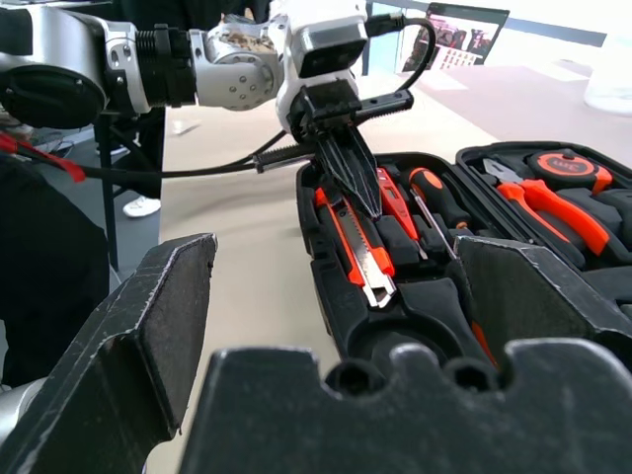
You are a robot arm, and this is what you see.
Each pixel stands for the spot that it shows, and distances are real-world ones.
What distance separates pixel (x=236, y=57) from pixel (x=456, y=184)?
0.202 meters
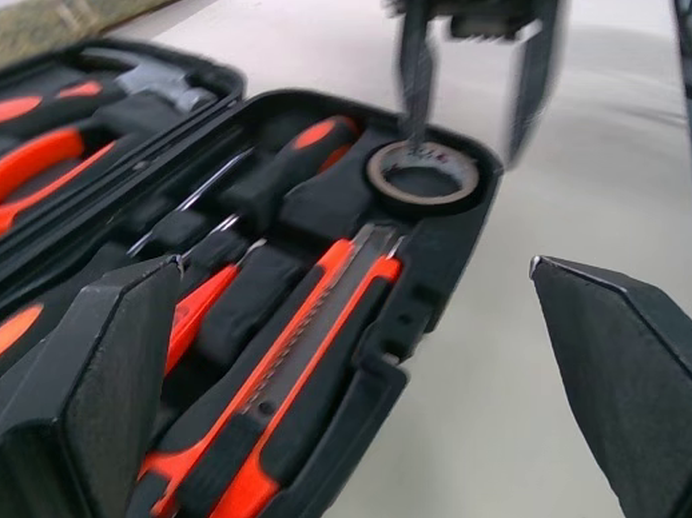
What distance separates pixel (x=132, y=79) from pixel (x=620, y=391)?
0.299 meters
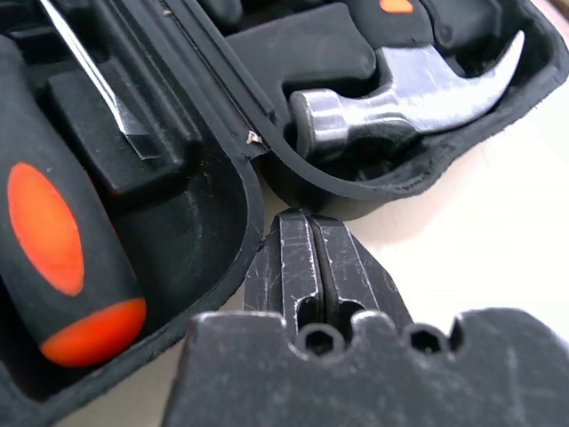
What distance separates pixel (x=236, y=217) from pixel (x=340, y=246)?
0.029 meters
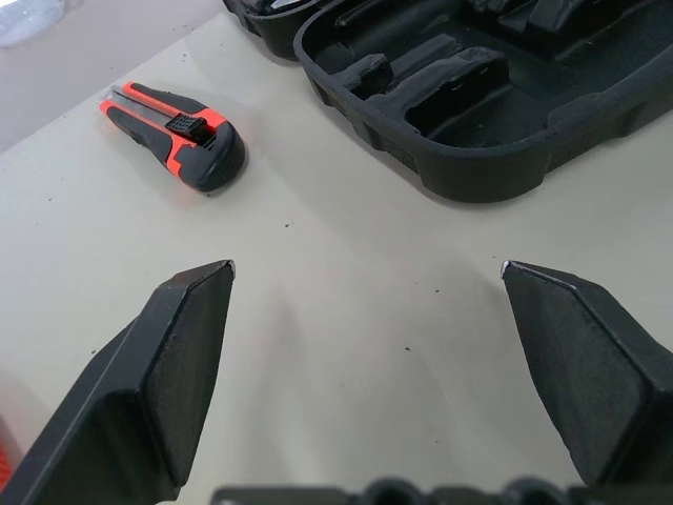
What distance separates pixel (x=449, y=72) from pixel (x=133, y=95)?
0.179 meters
